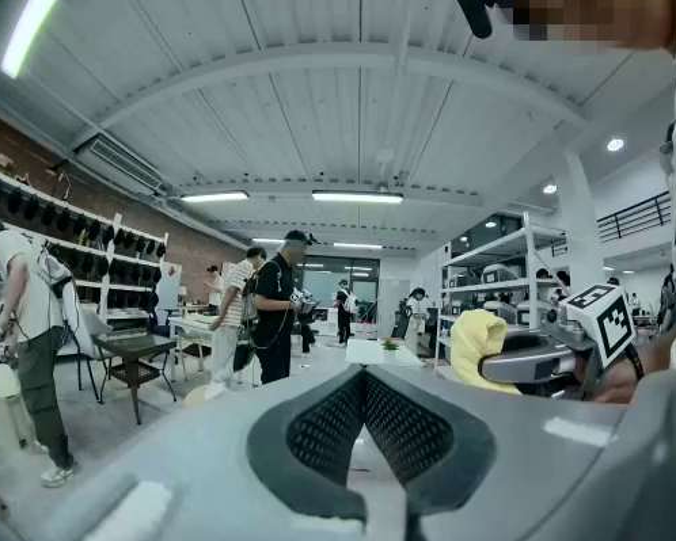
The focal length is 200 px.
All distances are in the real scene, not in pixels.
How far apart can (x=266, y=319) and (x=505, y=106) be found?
9.349 ft

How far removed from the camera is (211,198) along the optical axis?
2885 mm

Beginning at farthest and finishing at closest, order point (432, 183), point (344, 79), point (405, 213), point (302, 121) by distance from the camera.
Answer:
point (405, 213), point (432, 183), point (302, 121), point (344, 79)

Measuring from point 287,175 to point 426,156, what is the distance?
2053mm

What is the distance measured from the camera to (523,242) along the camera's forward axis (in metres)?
1.635

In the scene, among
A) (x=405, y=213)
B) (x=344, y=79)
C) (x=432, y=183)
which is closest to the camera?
(x=344, y=79)

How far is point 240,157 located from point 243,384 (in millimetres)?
3095

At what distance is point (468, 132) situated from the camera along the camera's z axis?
5.384 feet

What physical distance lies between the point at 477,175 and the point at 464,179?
0.193 meters

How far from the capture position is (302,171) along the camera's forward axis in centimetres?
286.1

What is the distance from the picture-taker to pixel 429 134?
6.015 ft

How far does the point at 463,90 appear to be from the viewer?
1191mm

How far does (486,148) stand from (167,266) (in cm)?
537.9

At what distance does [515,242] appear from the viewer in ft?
5.445

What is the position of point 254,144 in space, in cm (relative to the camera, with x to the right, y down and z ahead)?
(-107.0, -156.4, 224.6)

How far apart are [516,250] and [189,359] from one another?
4973 millimetres

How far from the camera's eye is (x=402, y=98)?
4.775ft

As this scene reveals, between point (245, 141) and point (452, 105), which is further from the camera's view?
point (245, 141)

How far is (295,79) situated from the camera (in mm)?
1360

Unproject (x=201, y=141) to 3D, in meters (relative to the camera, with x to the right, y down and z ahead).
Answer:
(-1.778, -1.621, 2.123)

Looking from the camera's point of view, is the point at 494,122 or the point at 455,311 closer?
the point at 494,122

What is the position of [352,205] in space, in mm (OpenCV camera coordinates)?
(270, -1289, 3910)

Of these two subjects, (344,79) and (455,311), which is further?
(455,311)
